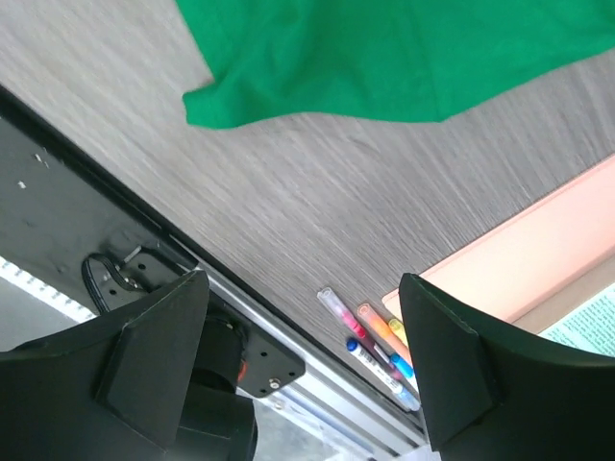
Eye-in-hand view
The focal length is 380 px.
Q: how far are the fingertips from the green t-shirt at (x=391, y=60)? Tell me briefly.
Answer:
I'd put it at 154 millimetres.
